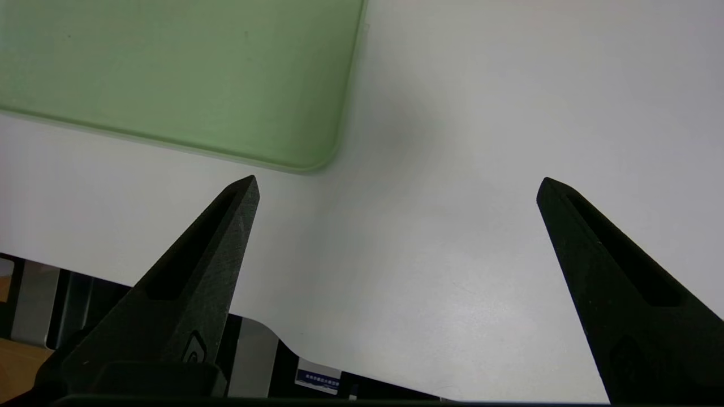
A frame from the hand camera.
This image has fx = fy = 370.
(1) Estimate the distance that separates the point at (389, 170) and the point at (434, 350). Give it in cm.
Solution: About 16.2 cm.
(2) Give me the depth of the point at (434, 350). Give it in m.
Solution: About 0.320 m.
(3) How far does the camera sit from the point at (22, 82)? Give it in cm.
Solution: About 36.8 cm.
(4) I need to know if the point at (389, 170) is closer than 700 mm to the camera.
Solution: Yep.
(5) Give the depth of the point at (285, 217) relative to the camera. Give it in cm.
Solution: About 33.6 cm.
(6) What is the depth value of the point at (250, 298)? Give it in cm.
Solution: About 34.1 cm.
